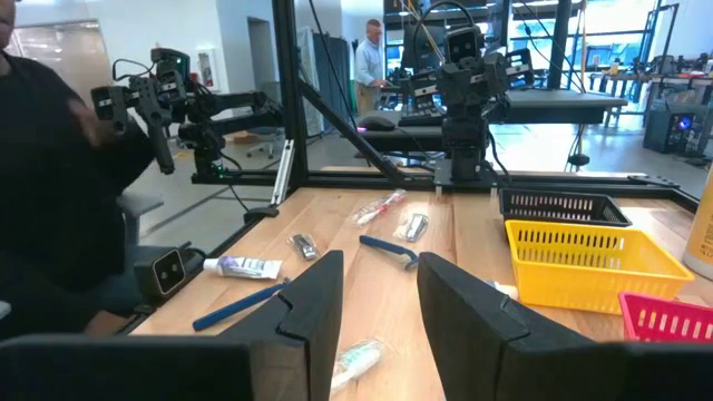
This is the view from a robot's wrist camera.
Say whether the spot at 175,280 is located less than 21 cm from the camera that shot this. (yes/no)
no
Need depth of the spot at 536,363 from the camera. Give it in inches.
2.0
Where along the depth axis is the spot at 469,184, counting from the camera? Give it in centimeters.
72.8
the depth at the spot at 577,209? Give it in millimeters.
560
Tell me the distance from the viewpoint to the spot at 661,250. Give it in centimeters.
37.7
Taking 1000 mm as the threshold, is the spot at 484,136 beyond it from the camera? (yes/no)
no
